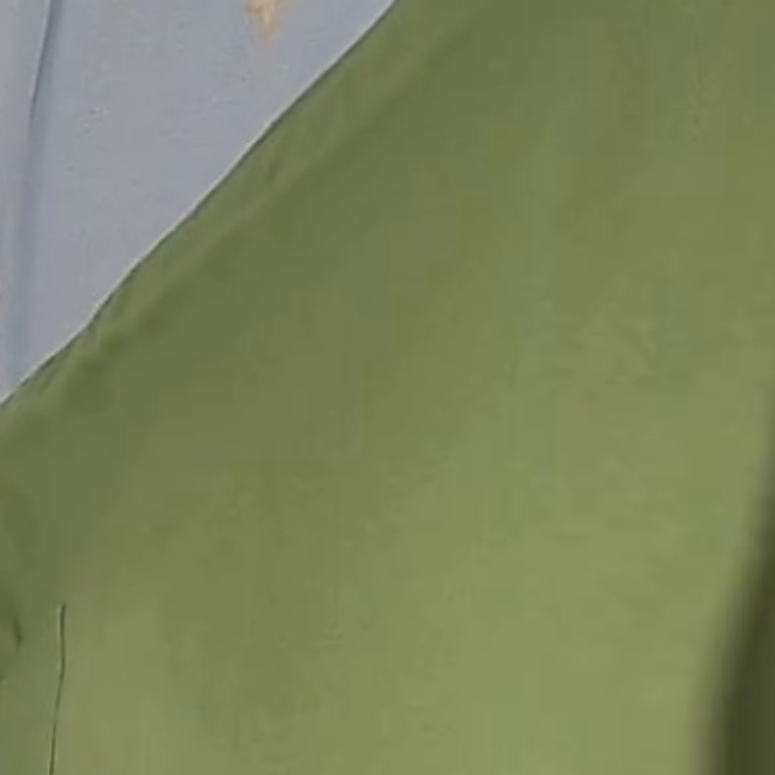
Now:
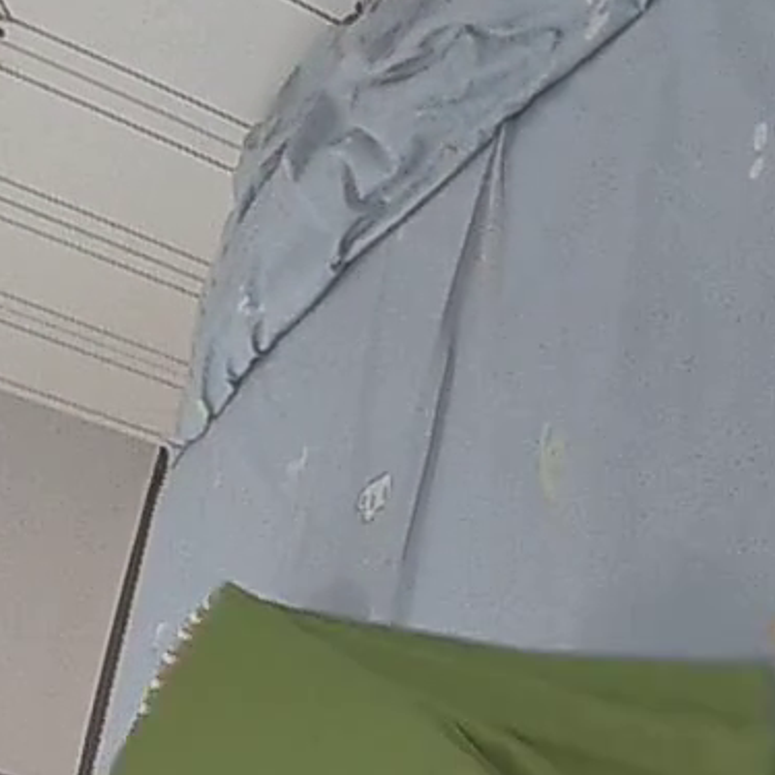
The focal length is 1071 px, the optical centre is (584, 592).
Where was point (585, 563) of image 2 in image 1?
[138, 29]
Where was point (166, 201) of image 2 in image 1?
out of view
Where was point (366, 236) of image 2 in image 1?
out of view
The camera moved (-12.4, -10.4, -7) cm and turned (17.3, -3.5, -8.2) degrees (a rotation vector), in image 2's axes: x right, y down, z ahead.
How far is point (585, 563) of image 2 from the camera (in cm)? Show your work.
Same point in image 1: (138, 29)
Lens distortion: too large to triangulate
Depth by eye ≈ 49.5 cm
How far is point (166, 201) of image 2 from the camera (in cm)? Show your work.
Same point in image 1: out of view, so can't triangulate
Depth by eye ≈ 174.3 cm
